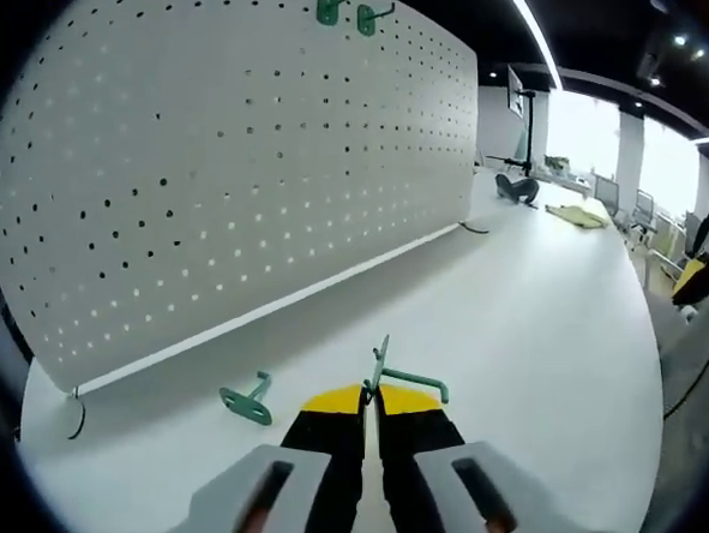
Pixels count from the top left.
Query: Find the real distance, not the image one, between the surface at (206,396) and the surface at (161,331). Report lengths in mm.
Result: The distance is about 77 millimetres.
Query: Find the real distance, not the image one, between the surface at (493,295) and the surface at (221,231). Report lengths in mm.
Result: The distance is about 297 millimetres.
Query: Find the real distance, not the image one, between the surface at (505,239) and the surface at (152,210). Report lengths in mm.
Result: The distance is about 521 millimetres.
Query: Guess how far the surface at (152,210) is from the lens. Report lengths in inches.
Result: About 5.8 inches.
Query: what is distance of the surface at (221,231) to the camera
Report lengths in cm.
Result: Roughly 19.4 centimetres from the viewpoint.
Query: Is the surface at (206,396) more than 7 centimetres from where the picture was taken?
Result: yes
